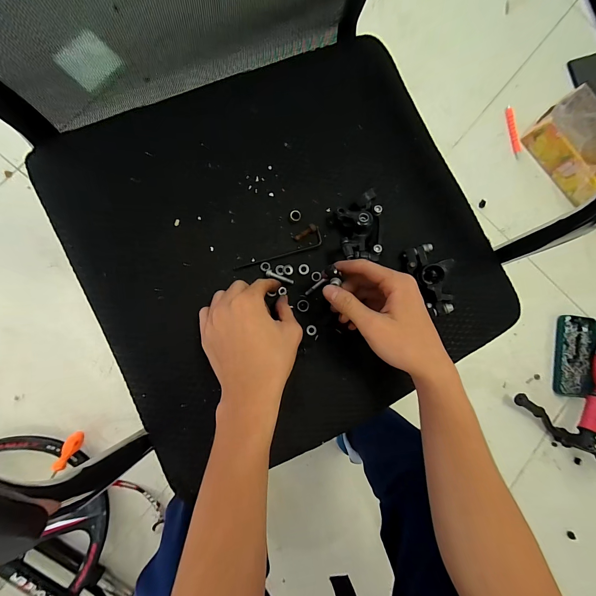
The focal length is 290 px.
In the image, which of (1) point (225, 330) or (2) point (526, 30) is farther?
(2) point (526, 30)

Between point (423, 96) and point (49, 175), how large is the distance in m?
0.96

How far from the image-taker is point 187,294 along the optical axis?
31.5 centimetres

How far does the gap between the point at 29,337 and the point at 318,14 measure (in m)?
0.94

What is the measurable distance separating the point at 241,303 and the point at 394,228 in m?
0.22

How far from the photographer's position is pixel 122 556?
2.271 ft

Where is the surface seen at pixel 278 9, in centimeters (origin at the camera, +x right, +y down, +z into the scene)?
(-2.3, -34.0, 33.6)

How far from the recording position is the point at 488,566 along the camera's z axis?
0.754 ft

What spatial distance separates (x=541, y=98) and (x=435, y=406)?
1122mm

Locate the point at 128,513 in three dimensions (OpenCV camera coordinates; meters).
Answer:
(-0.426, 0.541, 0.718)

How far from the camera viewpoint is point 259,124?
345 mm

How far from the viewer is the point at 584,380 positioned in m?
0.88

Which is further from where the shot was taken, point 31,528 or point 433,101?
point 433,101

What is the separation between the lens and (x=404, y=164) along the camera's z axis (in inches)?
13.76

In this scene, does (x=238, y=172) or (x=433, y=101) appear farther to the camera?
(x=433, y=101)

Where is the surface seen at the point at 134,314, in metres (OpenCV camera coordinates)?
(-0.177, 0.018, 0.310)

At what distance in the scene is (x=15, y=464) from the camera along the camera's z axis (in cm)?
70.4

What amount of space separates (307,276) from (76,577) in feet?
2.78

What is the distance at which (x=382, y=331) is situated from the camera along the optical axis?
249 millimetres

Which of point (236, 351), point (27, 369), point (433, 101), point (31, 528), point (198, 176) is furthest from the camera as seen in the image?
point (433, 101)

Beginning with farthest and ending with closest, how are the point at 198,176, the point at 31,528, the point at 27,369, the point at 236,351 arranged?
the point at 27,369 → the point at 198,176 → the point at 236,351 → the point at 31,528

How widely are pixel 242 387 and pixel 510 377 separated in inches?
38.21

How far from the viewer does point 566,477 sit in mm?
871
